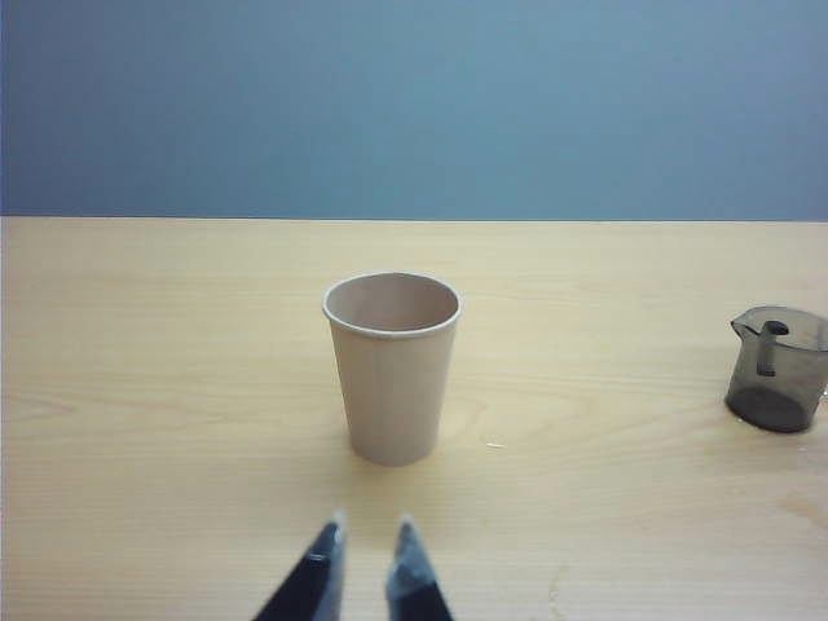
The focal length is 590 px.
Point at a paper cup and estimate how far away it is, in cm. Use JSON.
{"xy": [392, 317], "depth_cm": 34.8}
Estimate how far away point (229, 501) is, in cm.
31.2
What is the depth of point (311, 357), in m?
0.438
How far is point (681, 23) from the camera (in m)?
0.628
